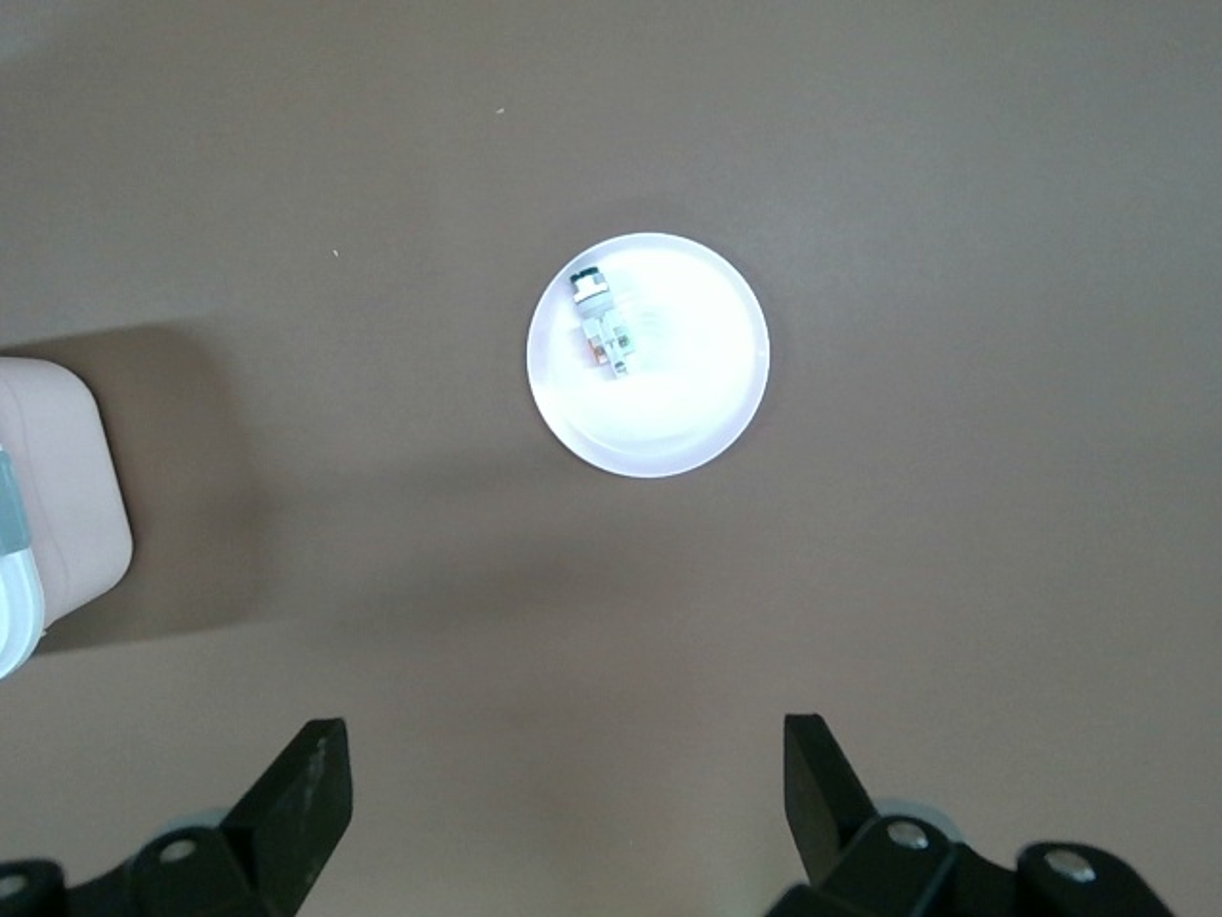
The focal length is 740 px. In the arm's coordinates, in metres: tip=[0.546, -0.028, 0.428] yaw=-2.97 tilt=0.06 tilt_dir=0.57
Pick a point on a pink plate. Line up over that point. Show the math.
Pink plate: at (697, 411)
Where the gripper would land: (628, 461)
Offset right in the picture ≈ 0.054 m
Offset up in the picture ≈ 0.038 m
Picture right, in the arm's axes = (cos(yaw), sin(yaw)) = (cos(-2.97), sin(-2.97)) = (-0.985, -0.171)
Picture up, in the arm's axes = (-sin(yaw), cos(yaw)) = (0.171, -0.985)
Move = offset right × picture right + offset up × picture up = 0.054 × (-0.985, -0.171) + 0.038 × (0.171, -0.985) = (-0.047, -0.047) m
New position = tip + move = (0.546, -0.028) + (-0.047, -0.047) = (0.499, -0.075) m
Length of the move = √((-0.047)² + (-0.047)²) = 0.066 m
Lined up before the move (within 0.02 m)? 0.066 ≥ 0.02, so no
